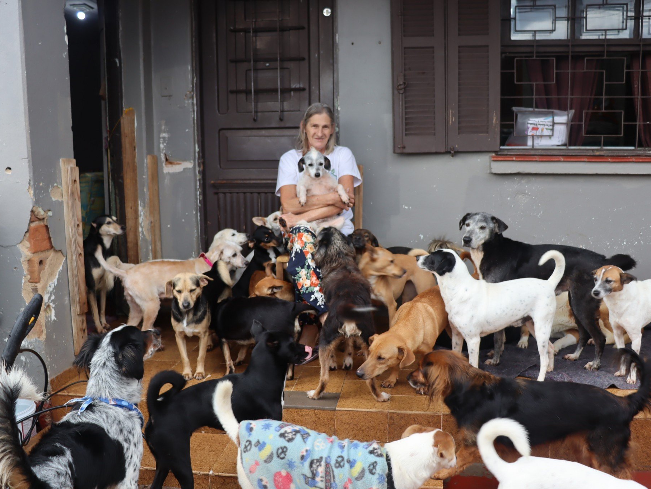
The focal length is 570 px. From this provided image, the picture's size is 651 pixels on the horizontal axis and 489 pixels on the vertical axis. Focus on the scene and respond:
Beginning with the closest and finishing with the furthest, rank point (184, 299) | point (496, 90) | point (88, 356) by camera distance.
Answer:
point (88, 356)
point (184, 299)
point (496, 90)

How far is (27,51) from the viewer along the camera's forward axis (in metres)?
3.80

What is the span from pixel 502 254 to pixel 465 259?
76 cm

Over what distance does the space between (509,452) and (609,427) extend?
1.63 ft

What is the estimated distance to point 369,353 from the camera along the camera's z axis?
3.41 meters

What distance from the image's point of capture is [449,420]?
138 inches

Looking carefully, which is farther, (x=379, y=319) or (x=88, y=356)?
(x=379, y=319)

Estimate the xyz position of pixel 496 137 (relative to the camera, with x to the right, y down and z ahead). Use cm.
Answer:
(156, -98, 519)

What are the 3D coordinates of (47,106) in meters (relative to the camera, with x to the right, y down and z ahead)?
(-1.92, -0.95, 4.01)

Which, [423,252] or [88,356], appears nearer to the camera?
[88,356]

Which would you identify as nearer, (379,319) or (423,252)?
(423,252)

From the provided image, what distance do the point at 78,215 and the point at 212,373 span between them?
1.55m

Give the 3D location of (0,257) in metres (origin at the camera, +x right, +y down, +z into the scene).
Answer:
(-2.20, 0.09, 3.93)

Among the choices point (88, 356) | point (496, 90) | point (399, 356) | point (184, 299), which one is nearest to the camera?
point (88, 356)

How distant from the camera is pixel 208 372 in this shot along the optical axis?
4.30 m

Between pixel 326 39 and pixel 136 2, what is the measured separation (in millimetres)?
1824

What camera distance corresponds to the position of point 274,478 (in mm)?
2527

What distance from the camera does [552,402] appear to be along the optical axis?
9.26 feet

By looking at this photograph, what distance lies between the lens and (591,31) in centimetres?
519

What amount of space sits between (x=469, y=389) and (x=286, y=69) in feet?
12.5

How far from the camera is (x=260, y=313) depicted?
4051mm

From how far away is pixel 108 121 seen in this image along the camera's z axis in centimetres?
572

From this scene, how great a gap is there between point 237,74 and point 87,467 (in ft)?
13.5
